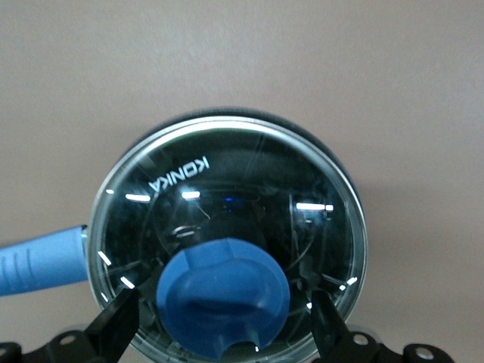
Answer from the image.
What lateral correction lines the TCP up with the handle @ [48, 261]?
Left by 11.7 cm
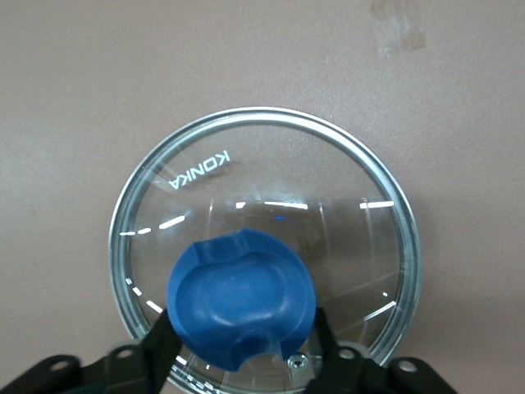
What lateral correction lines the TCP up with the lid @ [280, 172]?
Right by 1.9 cm
